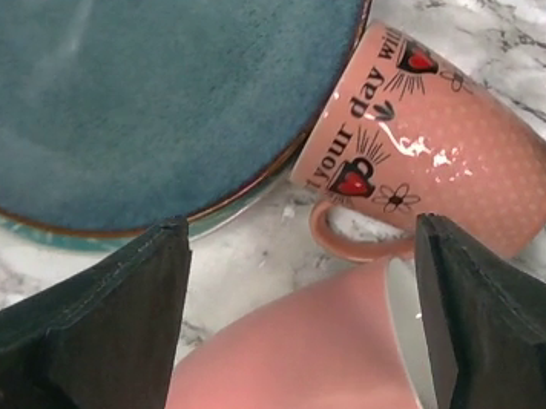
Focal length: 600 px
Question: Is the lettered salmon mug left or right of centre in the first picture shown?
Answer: right

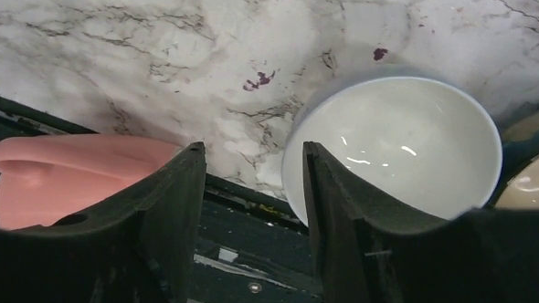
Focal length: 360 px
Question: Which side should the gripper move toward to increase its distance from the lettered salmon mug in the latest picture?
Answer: right

